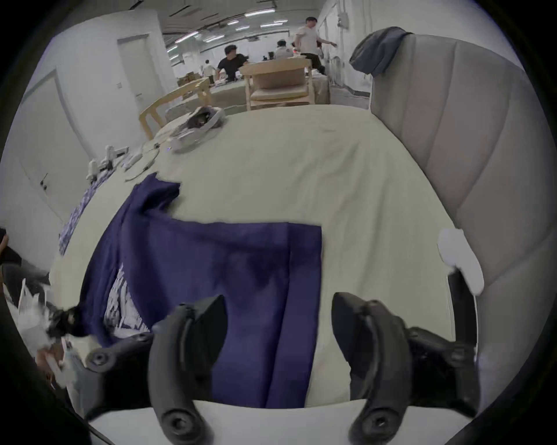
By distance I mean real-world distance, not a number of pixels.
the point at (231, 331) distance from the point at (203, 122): 69.9 cm
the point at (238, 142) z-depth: 49.4 cm
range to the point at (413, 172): 33.4 cm
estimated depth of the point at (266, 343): 17.2 cm
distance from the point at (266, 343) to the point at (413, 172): 50.3 cm
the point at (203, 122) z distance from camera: 54.0 cm
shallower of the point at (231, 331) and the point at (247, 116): The point at (231, 331)
